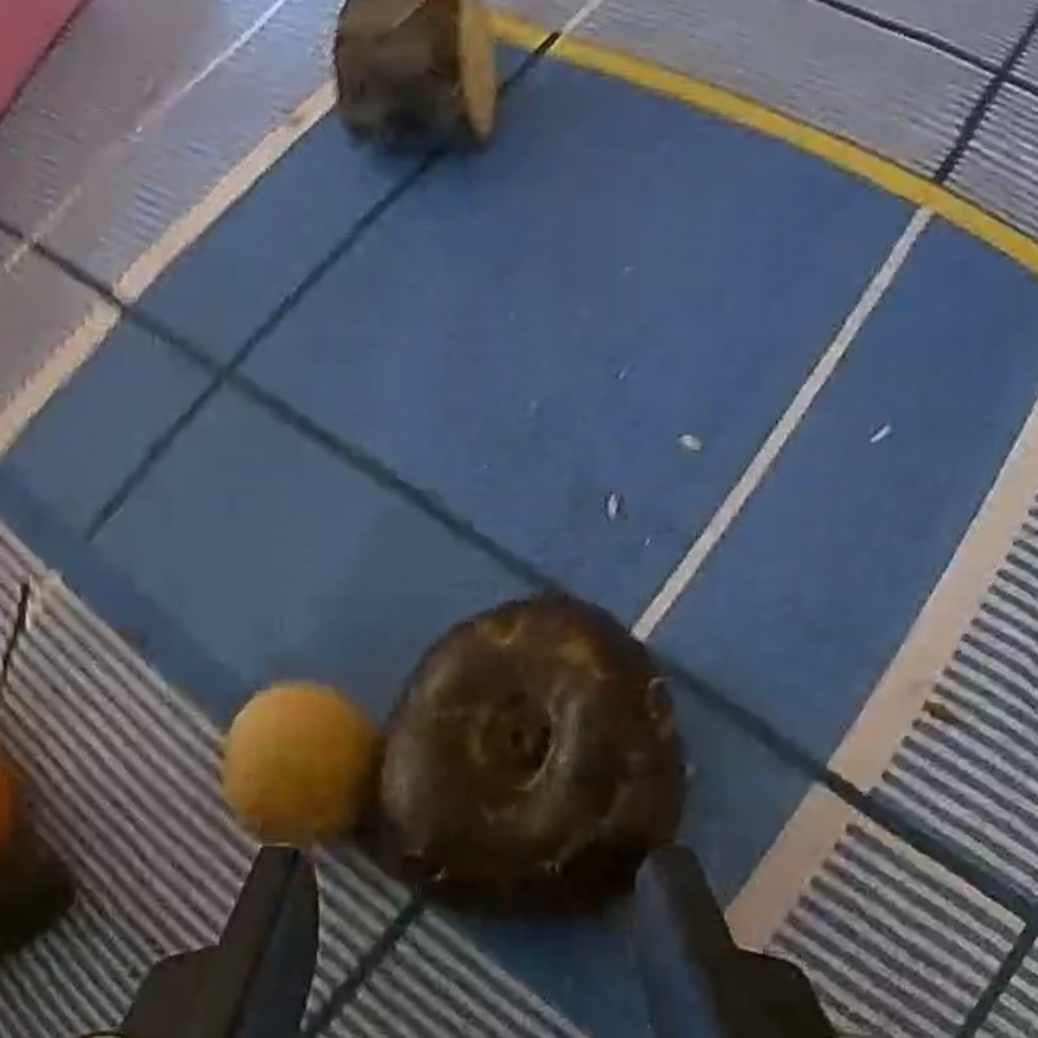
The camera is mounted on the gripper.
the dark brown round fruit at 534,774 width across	4.0 centimetres
